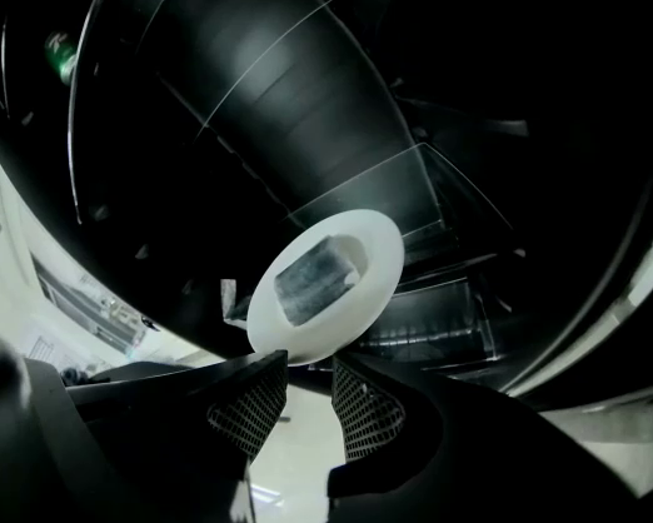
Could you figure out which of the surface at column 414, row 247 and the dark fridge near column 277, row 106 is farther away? The surface at column 414, row 247.
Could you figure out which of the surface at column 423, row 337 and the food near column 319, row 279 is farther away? The surface at column 423, row 337.
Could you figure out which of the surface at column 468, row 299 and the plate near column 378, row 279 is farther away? The surface at column 468, row 299.
